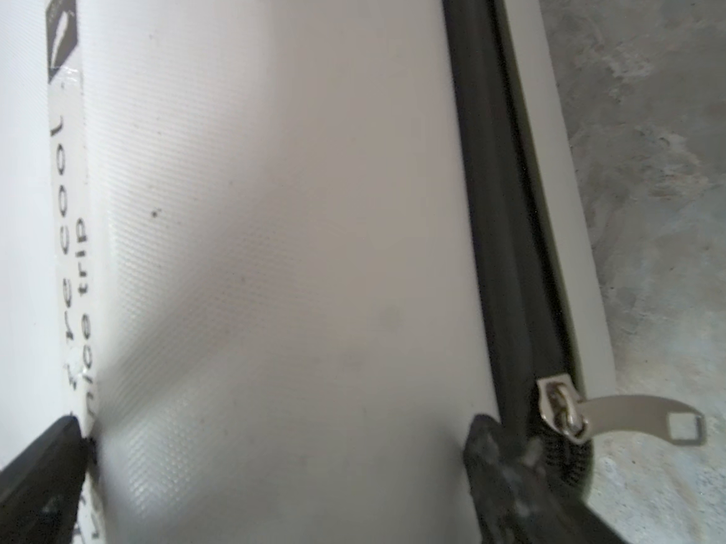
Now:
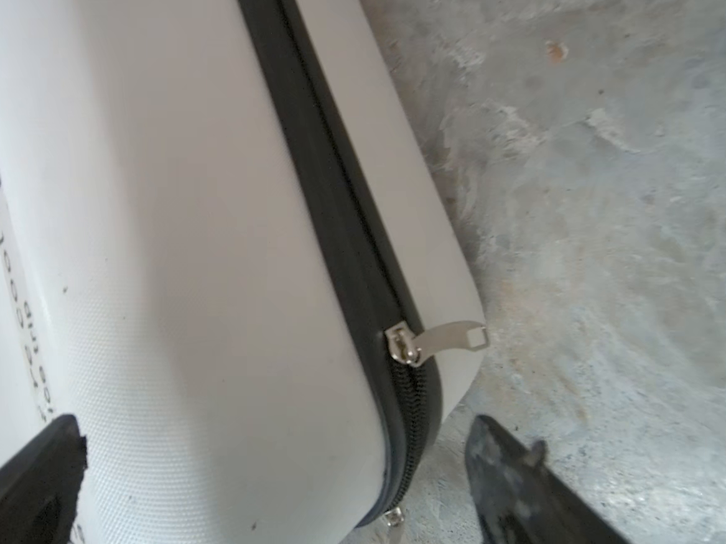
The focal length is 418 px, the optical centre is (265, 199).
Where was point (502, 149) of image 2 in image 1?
[653, 185]
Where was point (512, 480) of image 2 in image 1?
on the gripper
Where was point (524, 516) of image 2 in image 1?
on the gripper
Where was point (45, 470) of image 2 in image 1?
on the gripper
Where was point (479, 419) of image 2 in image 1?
on the gripper
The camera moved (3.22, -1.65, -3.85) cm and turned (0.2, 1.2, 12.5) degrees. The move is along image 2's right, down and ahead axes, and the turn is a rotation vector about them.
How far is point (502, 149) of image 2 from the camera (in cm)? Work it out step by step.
Match in image 1: (653, 185)
Lens distortion: small
With the camera's turn undone = (653, 185) rotated by (-0.2, -1.2, -12.5) degrees = (625, 106)
Shift in x = 625 - 502 = 123 px
Pixels from centre = 625 - 265 = 360 px
Depth = (focal length * move right - pixels from centre * move ahead) / shift = (418 * 3.22 - 360 * (-3.85)) / 123 = (1345.96 - (-1386)) / 123 = 2731.96 / 123 = 22.2 cm
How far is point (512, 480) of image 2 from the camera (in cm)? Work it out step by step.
Match in image 1: it moves with the camera, so can't triangulate
Depth by eye ~ 7.3 cm
